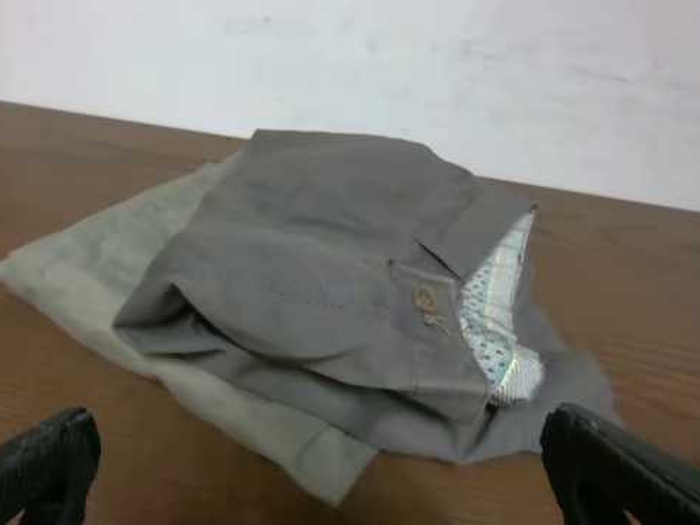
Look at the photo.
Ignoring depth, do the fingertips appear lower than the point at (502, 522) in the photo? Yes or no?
No.

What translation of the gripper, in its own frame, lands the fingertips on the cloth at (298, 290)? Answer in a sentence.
Move the gripper 1.0 cm to the left, 3.1 cm down and 11.2 cm forward.

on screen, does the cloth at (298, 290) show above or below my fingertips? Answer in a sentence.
In the image, the cloth at (298, 290) is above the fingertips.

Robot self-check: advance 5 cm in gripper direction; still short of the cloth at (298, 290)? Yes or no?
Yes

